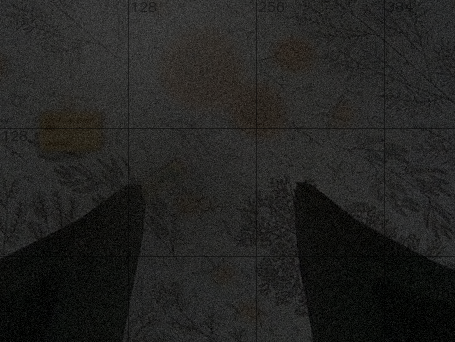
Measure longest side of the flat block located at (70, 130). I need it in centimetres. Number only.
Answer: 3.4
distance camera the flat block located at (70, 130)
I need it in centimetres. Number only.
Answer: 25.1
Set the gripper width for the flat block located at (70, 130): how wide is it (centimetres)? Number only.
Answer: 2.2
